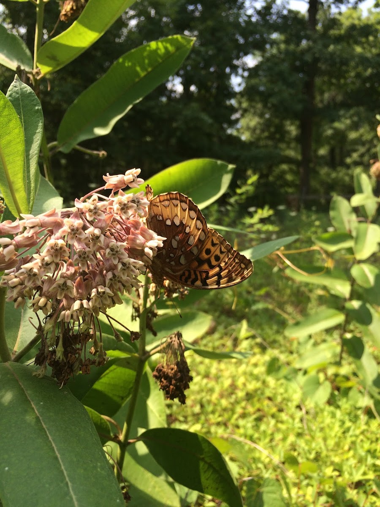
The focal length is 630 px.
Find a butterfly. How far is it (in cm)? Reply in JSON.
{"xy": [191, 246], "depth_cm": 25.0}
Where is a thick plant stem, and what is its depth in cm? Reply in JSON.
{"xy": [137, 382], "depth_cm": 29.2}
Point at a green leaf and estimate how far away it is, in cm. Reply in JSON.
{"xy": [120, 89], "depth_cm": 33.6}
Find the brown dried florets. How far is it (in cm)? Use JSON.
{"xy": [174, 370], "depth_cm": 27.4}
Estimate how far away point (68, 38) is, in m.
0.298
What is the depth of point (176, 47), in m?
0.329
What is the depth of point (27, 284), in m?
0.215
